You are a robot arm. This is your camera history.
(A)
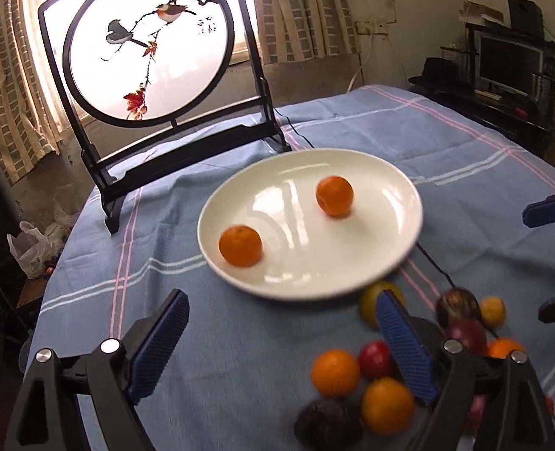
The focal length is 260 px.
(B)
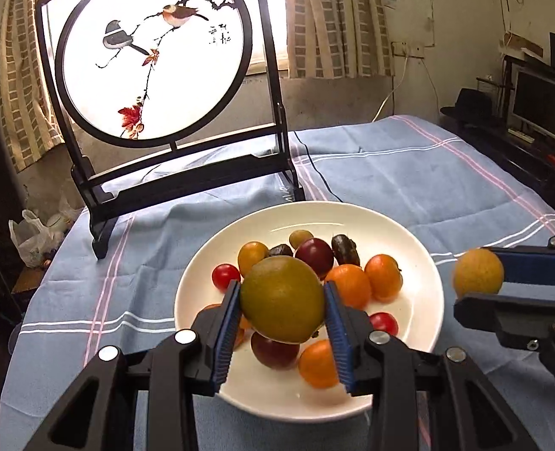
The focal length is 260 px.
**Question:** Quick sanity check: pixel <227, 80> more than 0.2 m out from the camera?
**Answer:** yep

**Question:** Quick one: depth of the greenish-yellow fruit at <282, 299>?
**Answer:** 0.100 m

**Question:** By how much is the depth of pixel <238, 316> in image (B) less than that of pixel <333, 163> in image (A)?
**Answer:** 0.262 m

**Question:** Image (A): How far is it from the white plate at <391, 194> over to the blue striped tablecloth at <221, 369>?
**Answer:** 0.263 m

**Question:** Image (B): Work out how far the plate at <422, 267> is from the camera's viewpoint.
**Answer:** 0.229 m

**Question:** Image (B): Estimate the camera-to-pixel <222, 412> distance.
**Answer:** 0.170 m

